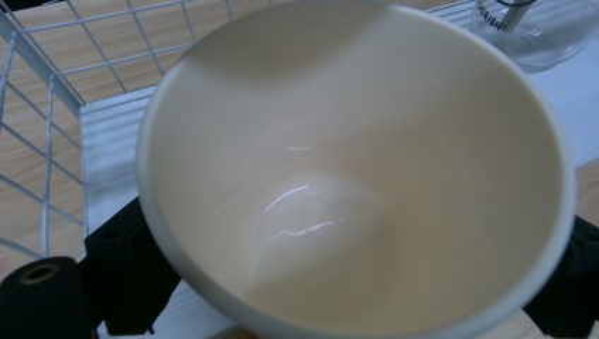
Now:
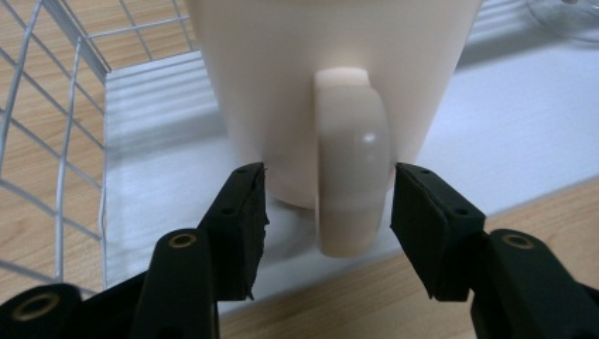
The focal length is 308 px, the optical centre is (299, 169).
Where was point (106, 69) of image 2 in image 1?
[80, 103]
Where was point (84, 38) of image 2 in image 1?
[56, 76]
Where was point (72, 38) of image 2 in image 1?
[45, 77]
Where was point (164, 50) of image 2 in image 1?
[137, 78]
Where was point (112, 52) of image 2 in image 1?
[85, 81]
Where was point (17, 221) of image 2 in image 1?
out of view
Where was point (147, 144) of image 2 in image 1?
[127, 178]
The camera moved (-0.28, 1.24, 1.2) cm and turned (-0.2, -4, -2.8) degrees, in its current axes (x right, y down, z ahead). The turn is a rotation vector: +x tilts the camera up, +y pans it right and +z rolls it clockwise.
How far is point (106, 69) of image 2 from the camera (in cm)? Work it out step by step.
In image 1: (80, 103)
Lens distortion: small
Without the rotation = (80, 103) rotated by (0.2, 4, 2.8) degrees = (114, 95)
Disparity in y = 95 − 69 = 26 px
Pixels from centre = 95 − 169 = -74 px
Depth = (focal length × move down − pixels from centre × move ahead) ÷ disparity = (308 × 1.24 − (-74) × 1.2) ÷ 26 = (381.92 − (-88.8)) ÷ 26 = 470.72 ÷ 26 = 18.1 cm
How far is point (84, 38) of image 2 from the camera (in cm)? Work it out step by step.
In image 1: (56, 76)
Lens distortion: small
Without the rotation = (56, 76) rotated by (0.2, 4, 2.8) degrees = (93, 69)
Disparity in y = 69 − 38 = 31 px
Pixels from centre = 69 − 169 = -100 px
Depth = (focal length × move down − pixels from centre × move ahead) ÷ disparity = (308 × 1.24 − (-100) × 1.2) ÷ 31 = (381.92 − (-120)) ÷ 31 = 501.92 ÷ 31 = 16.2 cm
